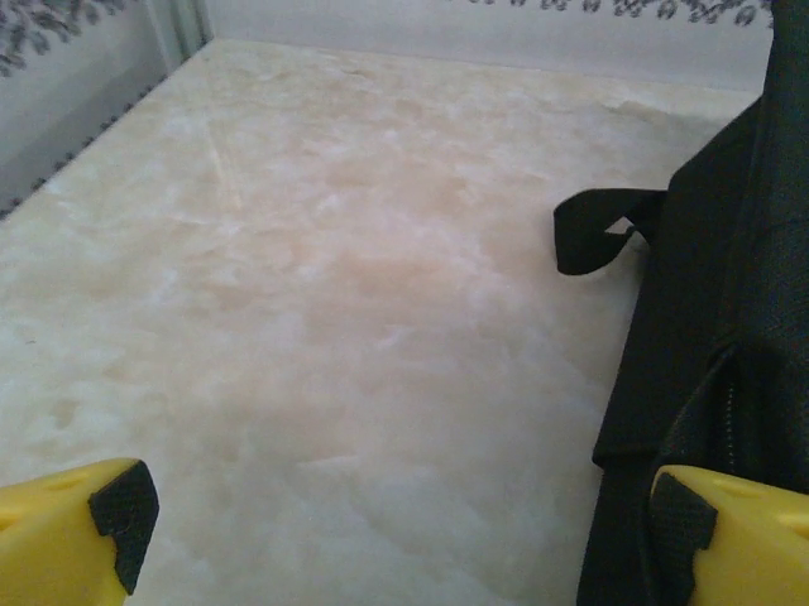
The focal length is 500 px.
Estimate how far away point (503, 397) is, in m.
0.204
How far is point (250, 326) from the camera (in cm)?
22.7
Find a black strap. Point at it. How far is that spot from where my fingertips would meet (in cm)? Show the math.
Where the fingertips would meet: pixel (400, 488), depth ≈ 9.4 cm
Black strap: pixel (585, 215), depth ≈ 25.3 cm
Forward = object depth - fingertip depth = 25.3 - 9.4 = 15.9 cm
Right of the fingertips ≈ 9.6 cm
Down from the fingertips ≈ -8.1 cm
Distance = √(forward² + right² + down²) = √(15.9² + 9.6² + (-8.1)²) = 20.3 cm
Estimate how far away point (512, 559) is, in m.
0.162
